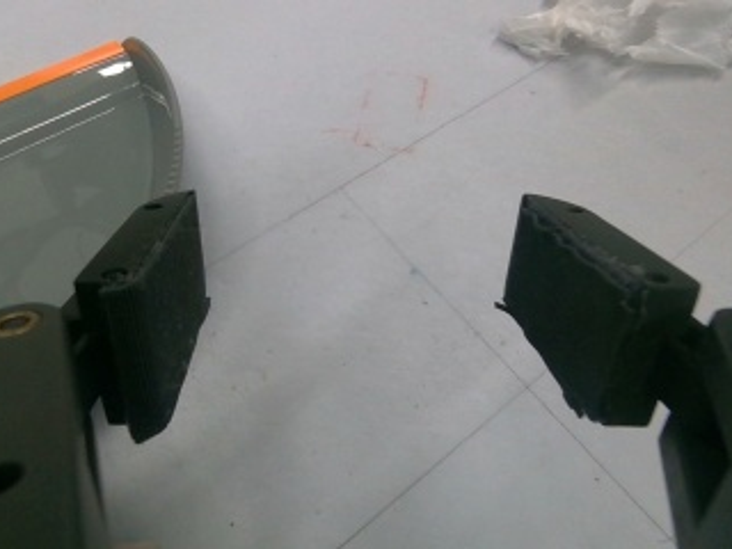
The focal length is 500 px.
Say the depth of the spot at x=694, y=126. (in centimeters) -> roughly 20.6 centimeters
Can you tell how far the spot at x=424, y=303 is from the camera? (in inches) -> roughly 6.4 inches
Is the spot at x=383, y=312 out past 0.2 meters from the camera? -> no
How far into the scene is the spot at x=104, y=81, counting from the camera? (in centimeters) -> roughly 19.7 centimeters
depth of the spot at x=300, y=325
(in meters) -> roughly 0.157 meters
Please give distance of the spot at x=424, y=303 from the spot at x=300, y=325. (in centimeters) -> roughly 4.1 centimeters
